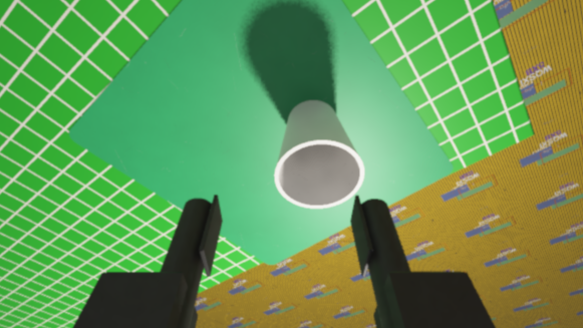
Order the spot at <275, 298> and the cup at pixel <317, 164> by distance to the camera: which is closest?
The cup at pixel <317, 164>.
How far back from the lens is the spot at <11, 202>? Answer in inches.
About 14.7 inches.
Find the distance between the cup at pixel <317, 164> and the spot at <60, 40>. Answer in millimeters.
About 246 millimeters.
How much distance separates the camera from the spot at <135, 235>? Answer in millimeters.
About 416 millimeters.
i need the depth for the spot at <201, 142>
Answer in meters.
About 0.321 meters.
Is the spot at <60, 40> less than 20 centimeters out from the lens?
No.
